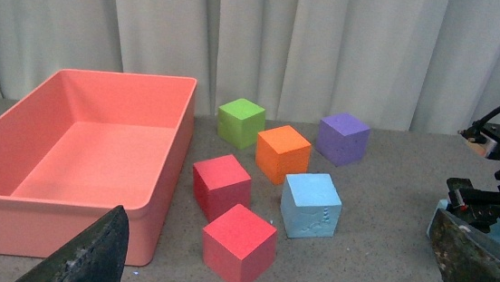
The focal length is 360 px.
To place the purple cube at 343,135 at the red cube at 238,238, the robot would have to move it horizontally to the left in the image.
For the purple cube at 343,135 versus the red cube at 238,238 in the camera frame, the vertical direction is up.
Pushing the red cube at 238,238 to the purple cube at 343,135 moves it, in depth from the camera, farther
